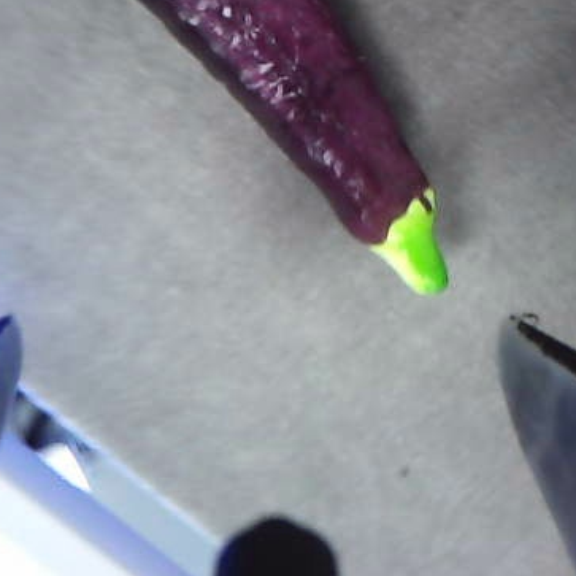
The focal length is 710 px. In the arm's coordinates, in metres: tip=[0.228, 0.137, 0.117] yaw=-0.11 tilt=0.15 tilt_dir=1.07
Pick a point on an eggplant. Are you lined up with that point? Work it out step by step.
Eggplant: at (237, 23)
Spot straight below the gripper: (245, 197)
Offset right in the image ≈ -0.003 m
Offset up in the image ≈ 0.058 m
Image right, in the arm's axes = (cos(yaw), sin(yaw)) = (cos(-0.11), sin(-0.11)) = (0.994, -0.110)
Image up, in the arm's axes = (-sin(yaw), cos(yaw)) = (0.110, 0.994)
Move = offset right · image right + offset up · image up = -0.003 · (0.994, -0.110) + 0.058 · (0.110, 0.994) = (0.003, 0.058) m
New position = tip + move = (0.228, 0.137) + (0.003, 0.058) = (0.231, 0.195) m
Distance to move = √(0.003² + 0.058²) = 0.058 m
Lined up (within 0.02 m)? 0.058 ≥ 0.02, so no
